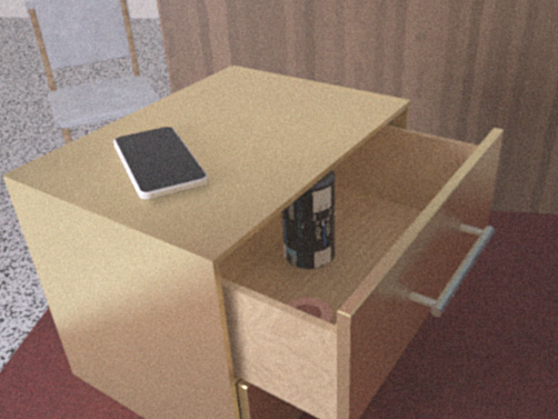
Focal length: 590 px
Compared with the can located at x=311, y=226, point x=49, y=330 is farther from the lens by 0.212 m.
Checking point x=175, y=15 against the phone located at x=159, y=162, the farther from the camera turns out to be point x=175, y=15.
In this image, the depth of point x=510, y=168 is roughly 1.378 m.
Point x=330, y=242 has a depth from the camera of 0.715 m.
